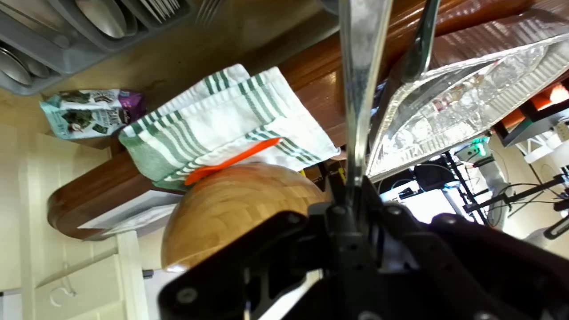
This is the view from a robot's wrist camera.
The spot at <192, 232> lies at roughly 412mm from the camera.
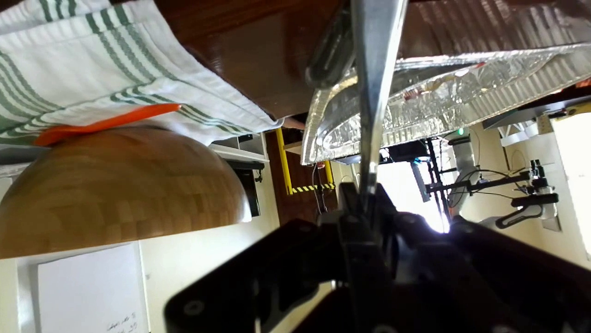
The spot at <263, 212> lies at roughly 3501mm from the camera.
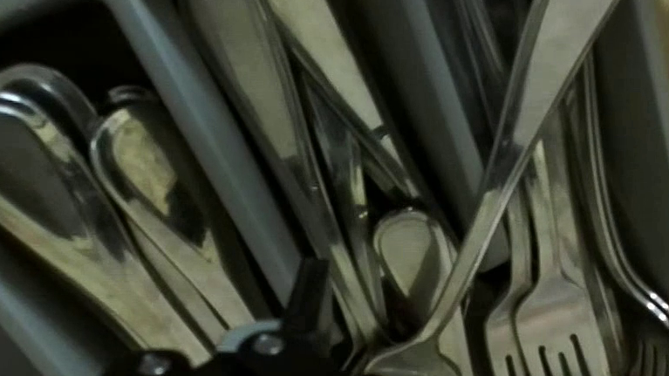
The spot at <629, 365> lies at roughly 246mm from the camera.
